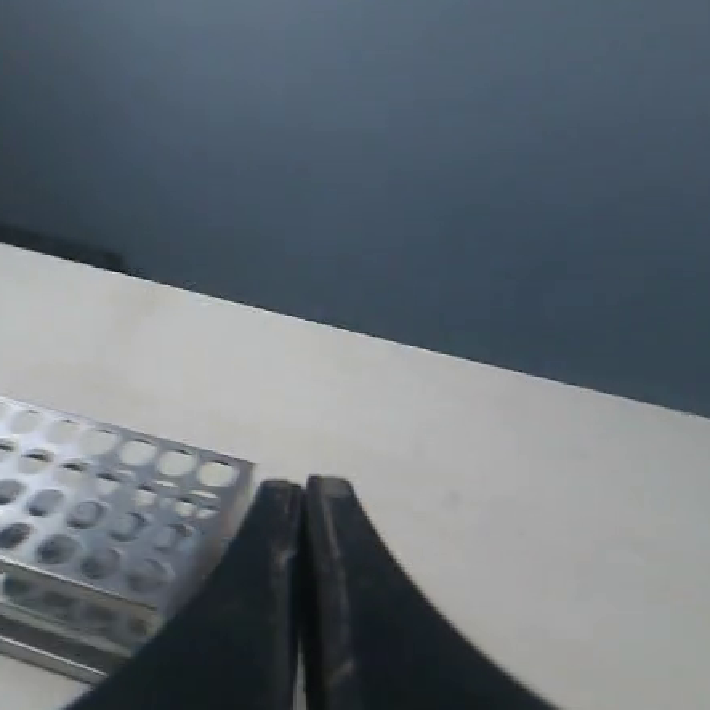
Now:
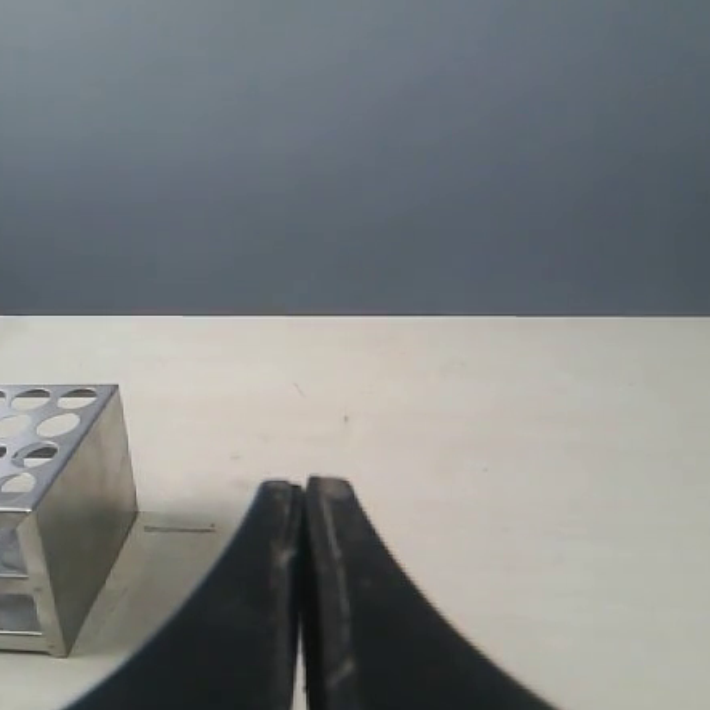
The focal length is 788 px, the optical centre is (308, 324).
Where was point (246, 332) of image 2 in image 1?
[371, 364]
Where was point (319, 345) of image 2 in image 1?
[440, 399]
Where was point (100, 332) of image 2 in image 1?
[234, 331]
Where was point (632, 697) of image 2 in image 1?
out of view
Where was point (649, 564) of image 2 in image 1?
out of view
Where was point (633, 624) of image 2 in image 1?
out of view
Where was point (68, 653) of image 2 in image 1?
out of view
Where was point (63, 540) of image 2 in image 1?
hidden
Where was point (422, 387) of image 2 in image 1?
[534, 481]
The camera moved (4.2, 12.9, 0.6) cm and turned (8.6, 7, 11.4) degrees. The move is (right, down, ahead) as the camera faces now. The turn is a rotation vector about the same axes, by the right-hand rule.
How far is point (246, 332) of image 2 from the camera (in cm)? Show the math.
Match in image 1: (371, 364)
Lens distortion: small
Without the rotation = (371, 364) rotated by (-8.6, -7, -11.4) degrees = (294, 480)
Disparity in y = 480 − 332 = 148 px
Pixels from centre = 480 − 324 = 156 px
Depth = (focal length × move down − pixels from centre × move ahead) / disparity = (788 × 12.9 − 156 × 0.6) / 148 = (10165.2 − 93.6) / 148 = 10071.6 / 148 = 68.1 cm
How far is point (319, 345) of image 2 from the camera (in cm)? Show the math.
Match in image 1: (440, 399)
Lens distortion: small
Without the rotation = (440, 399) rotated by (-8.6, -7, -11.4) degrees = (369, 500)
Disparity in y = 500 − 345 = 155 px
Pixels from centre = 500 − 324 = 176 px
Depth = (focal length × move down − pixels from centre × move ahead) / disparity = (788 × 12.9 − 176 × 0.6) / 155 = (10165.2 − 105.6) / 155 = 10059.6 / 155 = 64.9 cm
